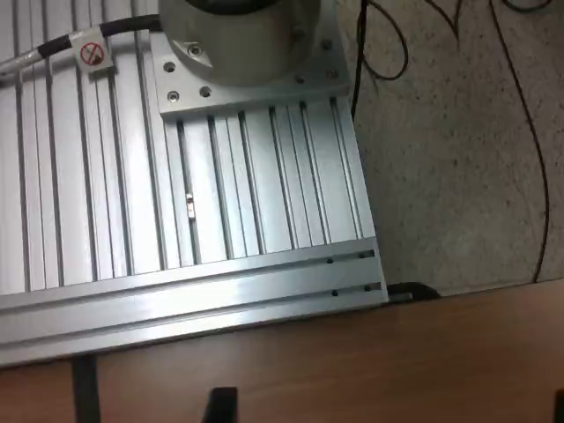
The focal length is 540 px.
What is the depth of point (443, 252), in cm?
128.1
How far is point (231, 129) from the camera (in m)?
0.517
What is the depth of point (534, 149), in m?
1.343
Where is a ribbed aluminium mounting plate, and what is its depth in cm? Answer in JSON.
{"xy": [115, 262], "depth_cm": 48.9}
